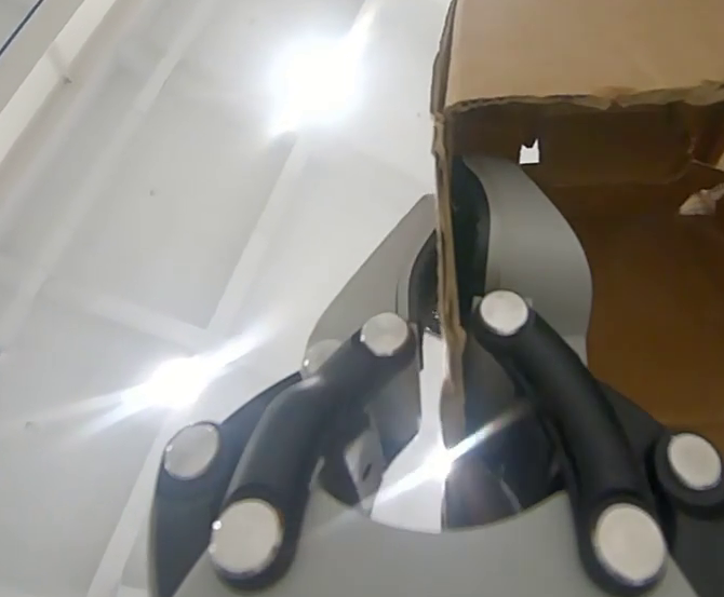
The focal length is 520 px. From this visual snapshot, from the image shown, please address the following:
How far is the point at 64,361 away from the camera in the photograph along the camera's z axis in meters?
4.084

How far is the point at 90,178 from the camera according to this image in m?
3.957

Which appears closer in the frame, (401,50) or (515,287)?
(515,287)

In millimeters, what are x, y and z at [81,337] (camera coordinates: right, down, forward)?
(-1990, 274, 4094)

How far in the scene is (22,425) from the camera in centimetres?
402.6

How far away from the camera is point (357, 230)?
4.010m

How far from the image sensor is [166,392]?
421.5 centimetres

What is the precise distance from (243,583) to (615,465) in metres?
0.044

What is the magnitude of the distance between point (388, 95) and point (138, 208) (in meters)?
2.096

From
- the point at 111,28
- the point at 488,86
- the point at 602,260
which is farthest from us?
the point at 111,28

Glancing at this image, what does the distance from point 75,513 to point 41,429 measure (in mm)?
638

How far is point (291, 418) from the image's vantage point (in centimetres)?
7.9

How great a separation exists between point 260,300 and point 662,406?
403.8cm

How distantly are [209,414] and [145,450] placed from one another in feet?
1.682

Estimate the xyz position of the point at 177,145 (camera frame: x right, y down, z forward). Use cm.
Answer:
(-136.5, -115.6, 397.9)

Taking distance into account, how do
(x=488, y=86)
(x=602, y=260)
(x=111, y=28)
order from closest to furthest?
(x=488, y=86)
(x=602, y=260)
(x=111, y=28)

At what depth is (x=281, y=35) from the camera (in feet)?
12.611

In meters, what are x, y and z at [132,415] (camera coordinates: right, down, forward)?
(-1.627, 0.837, 4.198)

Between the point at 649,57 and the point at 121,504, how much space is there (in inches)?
187.32

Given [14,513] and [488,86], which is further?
[14,513]

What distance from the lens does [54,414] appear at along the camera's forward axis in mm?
4082

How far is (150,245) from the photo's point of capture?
13.352 feet
